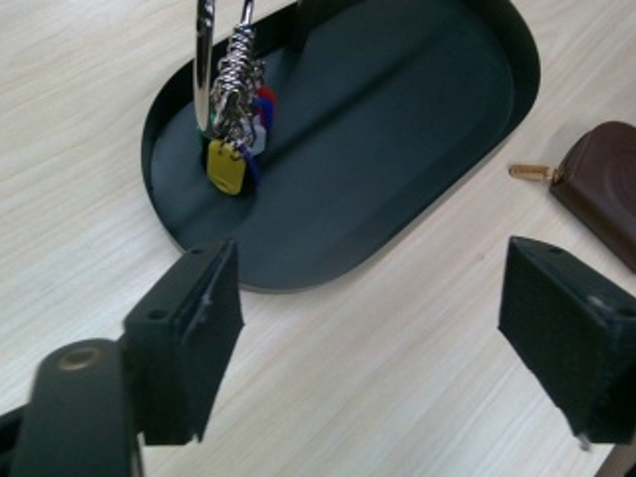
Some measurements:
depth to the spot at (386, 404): 25.4 cm
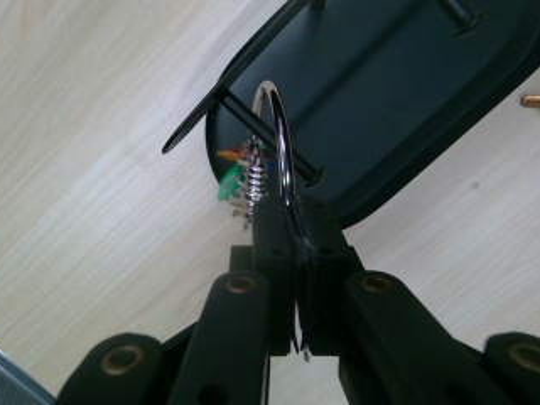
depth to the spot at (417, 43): 28.1 cm
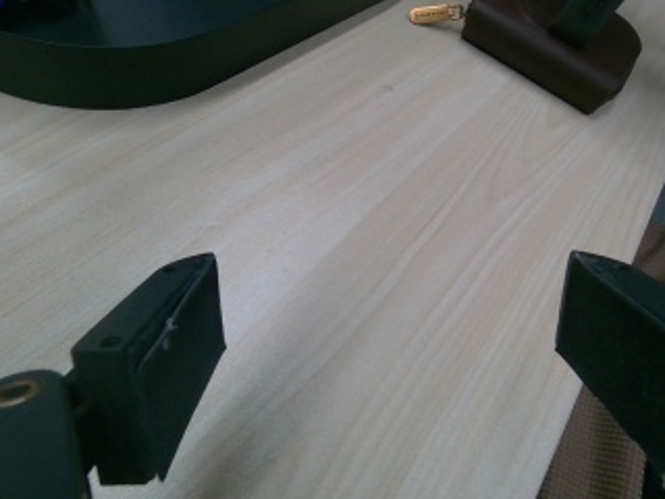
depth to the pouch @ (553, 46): 25.9 cm
